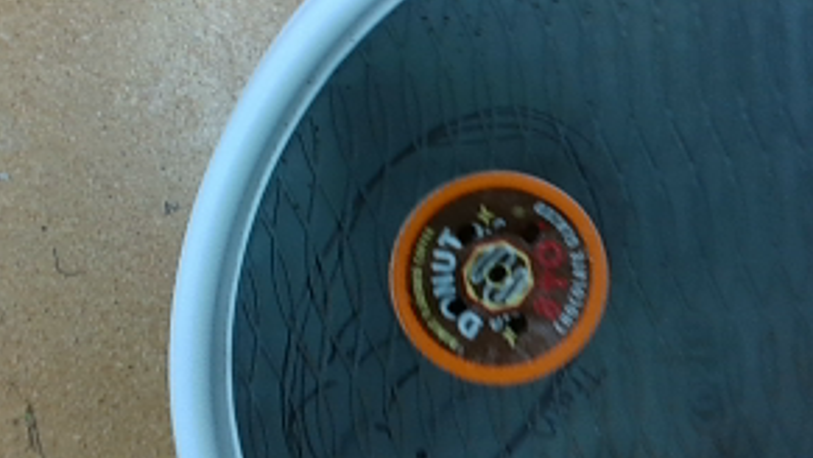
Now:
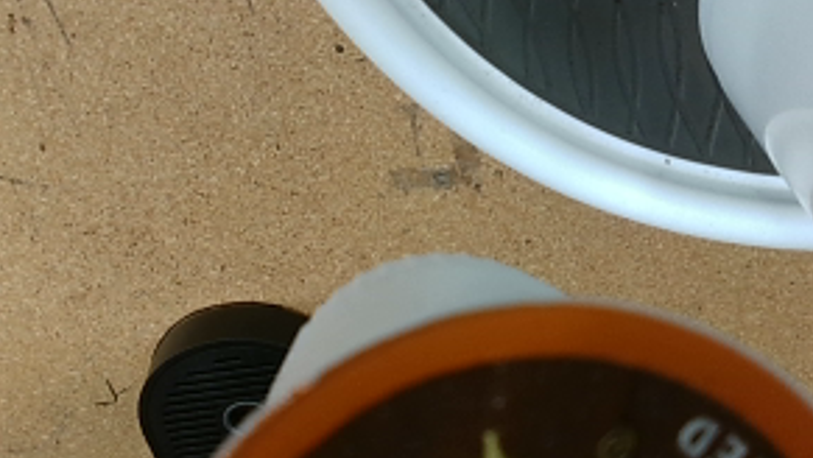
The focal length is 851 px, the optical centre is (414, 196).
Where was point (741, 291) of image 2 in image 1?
out of view
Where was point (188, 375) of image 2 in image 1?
out of view
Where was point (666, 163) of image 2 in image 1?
out of view
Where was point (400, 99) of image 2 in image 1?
out of view
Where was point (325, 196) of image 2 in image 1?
out of view
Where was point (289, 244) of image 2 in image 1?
out of view
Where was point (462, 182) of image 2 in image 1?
out of view
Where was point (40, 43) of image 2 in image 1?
out of view
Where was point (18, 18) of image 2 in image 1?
out of view
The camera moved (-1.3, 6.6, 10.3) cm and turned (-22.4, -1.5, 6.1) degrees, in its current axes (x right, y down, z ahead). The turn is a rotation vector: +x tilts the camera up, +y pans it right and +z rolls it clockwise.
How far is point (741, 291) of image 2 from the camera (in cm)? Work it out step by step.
Same point in image 1: out of view, so can't triangulate
Depth ≈ 45.4 cm
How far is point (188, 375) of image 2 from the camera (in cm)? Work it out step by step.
Same point in image 1: out of view, so can't triangulate
Depth ≈ 44.8 cm
